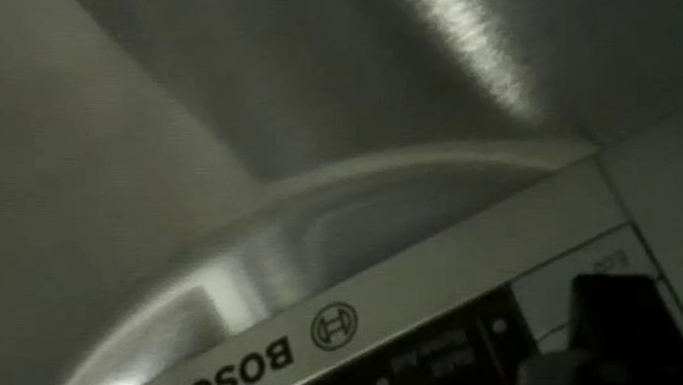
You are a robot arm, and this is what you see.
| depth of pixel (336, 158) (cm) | 26.3 |
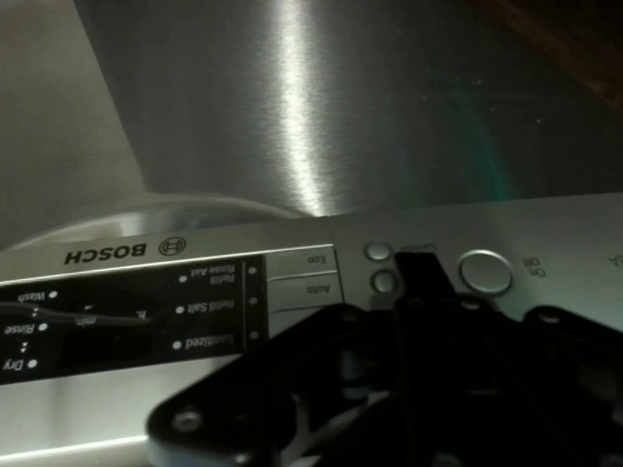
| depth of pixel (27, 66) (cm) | 44.0 |
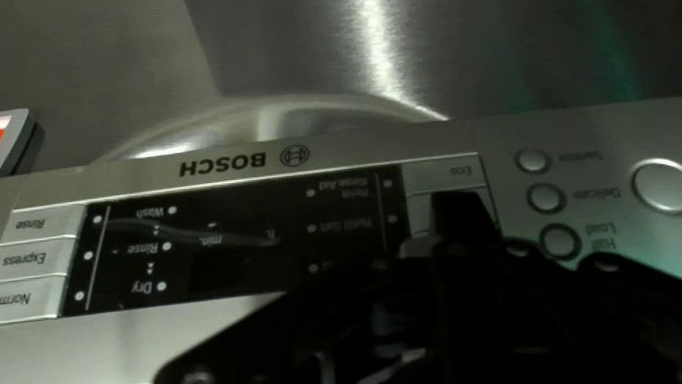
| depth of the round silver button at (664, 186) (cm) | 18.3 |
